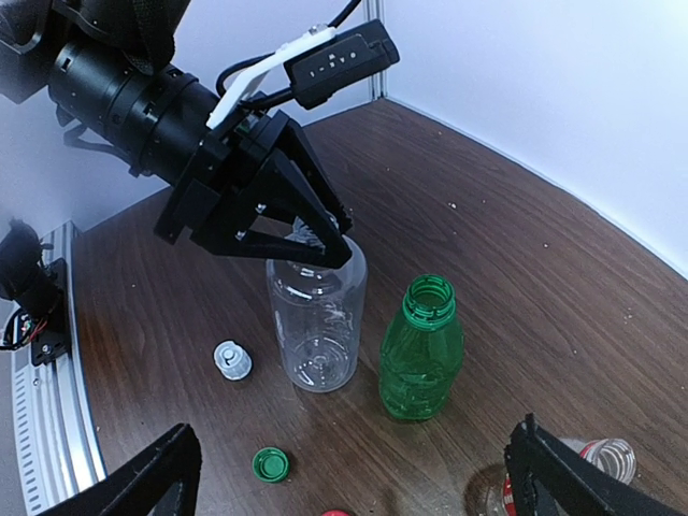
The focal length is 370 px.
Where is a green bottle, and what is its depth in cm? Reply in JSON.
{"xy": [421, 360], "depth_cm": 21.7}
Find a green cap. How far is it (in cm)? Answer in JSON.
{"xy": [271, 462], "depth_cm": 27.5}
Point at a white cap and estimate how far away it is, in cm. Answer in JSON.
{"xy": [232, 360], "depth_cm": 32.4}
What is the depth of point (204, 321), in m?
0.388
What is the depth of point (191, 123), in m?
0.163
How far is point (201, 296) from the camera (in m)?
0.414
